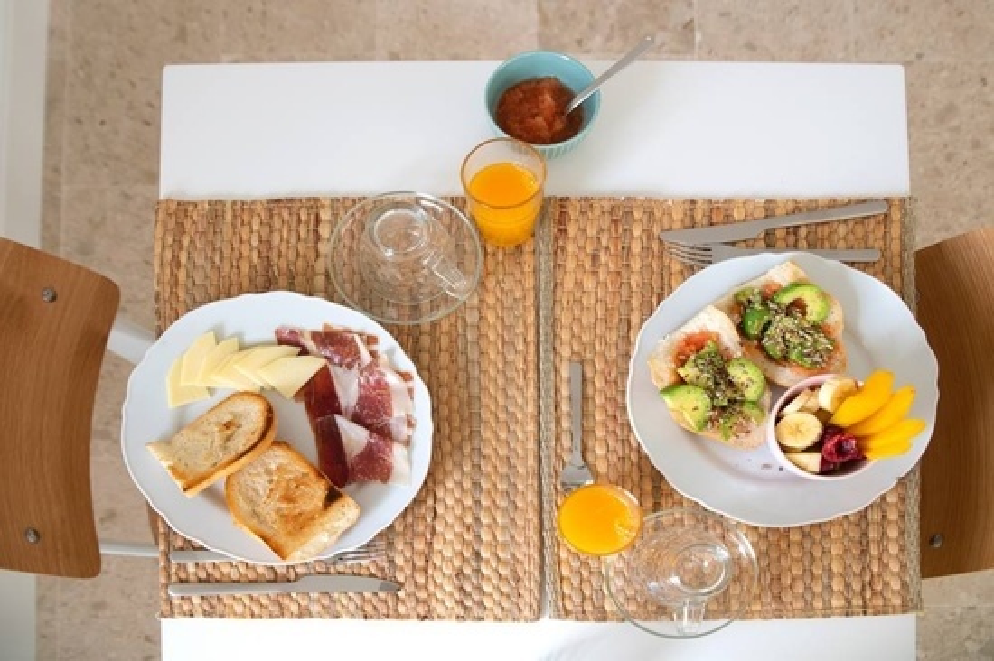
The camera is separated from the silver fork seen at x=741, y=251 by 4 ft.
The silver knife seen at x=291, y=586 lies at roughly 4 ft from the camera.
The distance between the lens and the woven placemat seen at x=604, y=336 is 4 ft.
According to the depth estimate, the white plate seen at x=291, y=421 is 4 ft from the camera.
